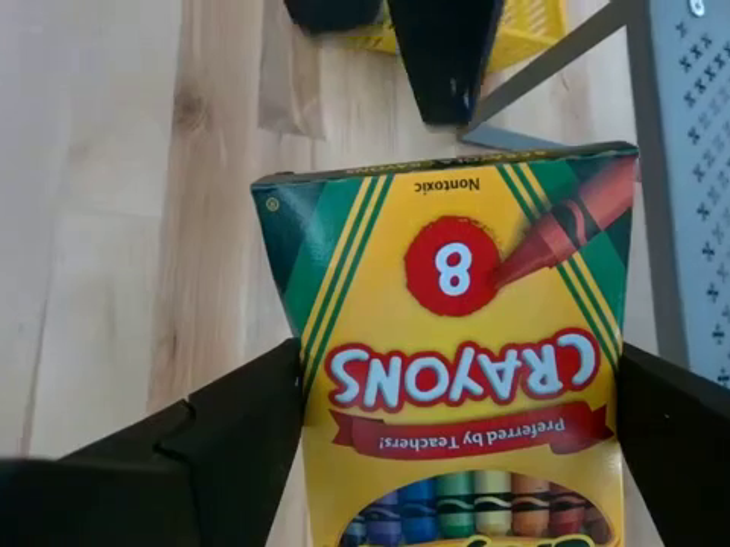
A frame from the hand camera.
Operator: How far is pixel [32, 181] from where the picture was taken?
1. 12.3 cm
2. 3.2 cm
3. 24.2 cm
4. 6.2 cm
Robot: 3. 24.2 cm
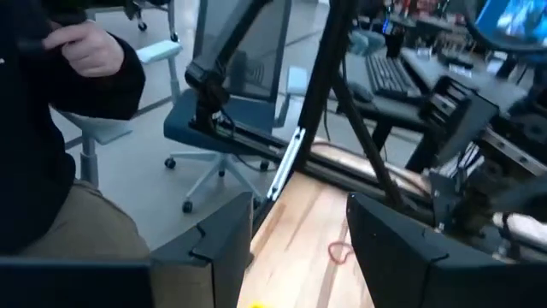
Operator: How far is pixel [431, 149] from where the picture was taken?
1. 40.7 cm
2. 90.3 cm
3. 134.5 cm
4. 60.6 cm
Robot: 2. 90.3 cm
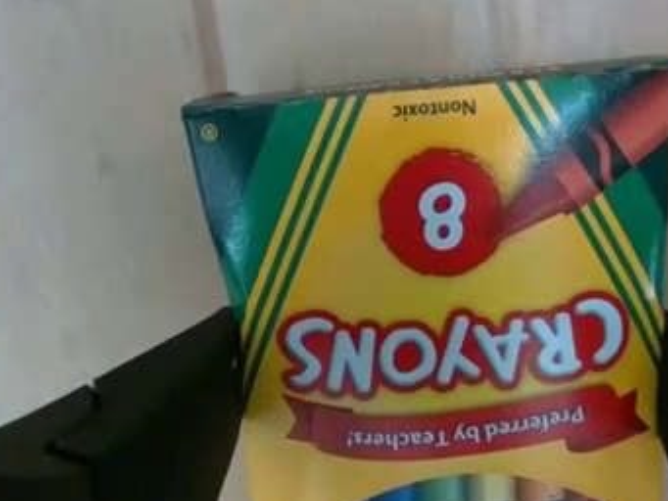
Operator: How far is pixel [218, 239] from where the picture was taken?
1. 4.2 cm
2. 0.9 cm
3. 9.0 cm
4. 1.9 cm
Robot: 3. 9.0 cm
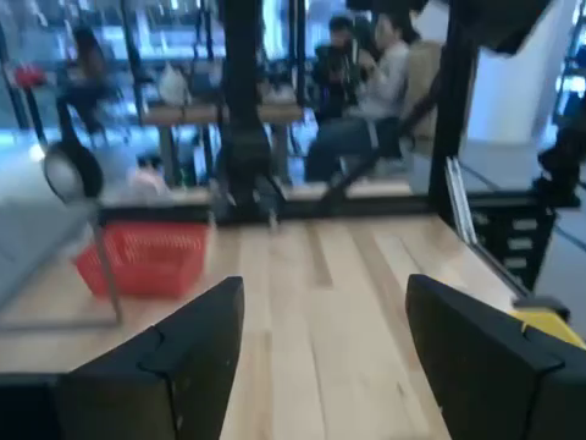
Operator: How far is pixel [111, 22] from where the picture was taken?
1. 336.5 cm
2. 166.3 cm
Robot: 1. 336.5 cm
